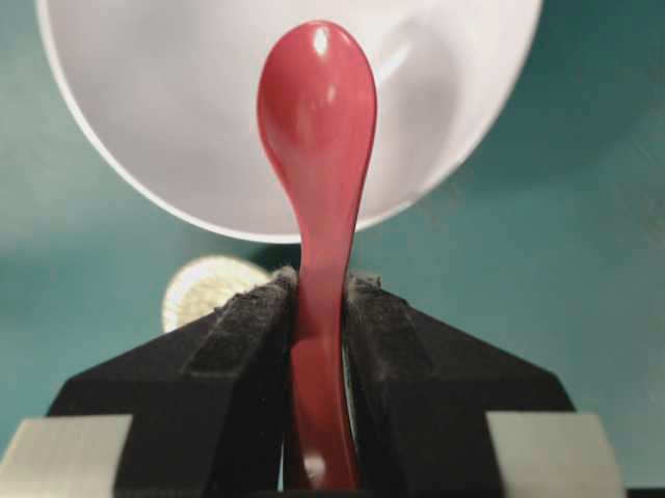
Operator: How much distance lies between the spot at pixel x=637, y=468 and the spot at pixel x=87, y=150, point to point?
Options: 269 mm | 577 mm
Robot: 269 mm
Operator: How far is the spot at pixel x=624, y=422 away from the spot at pixel x=421, y=32?
Options: 1348 mm | 171 mm | 340 mm | 677 mm
Robot: 171 mm
Operator: For the log: distance between the spot at pixel x=616, y=442 and the spot at pixel x=570, y=194?
Options: 105 mm | 165 mm
Robot: 105 mm
Operator: Is it more than 400 mm from the camera to the spot at pixel x=637, y=468?
Options: Yes | No
Robot: No
Operator: depth from camera for the spot at pixel x=421, y=32
Options: 136 mm | 215 mm
Robot: 215 mm
Operator: Along the viewing direction, how far away is the spot at pixel x=410, y=249?
Options: 269 mm | 660 mm | 1034 mm | 421 mm
Robot: 269 mm
Operator: Of the spot at pixel x=87, y=150 and the spot at pixel x=570, y=194, is the latter farther from the camera?
Options: Yes | No
Robot: No
Operator: What's the camera depth reading for the spot at pixel x=616, y=442?
Options: 271 mm | 513 mm
Robot: 271 mm
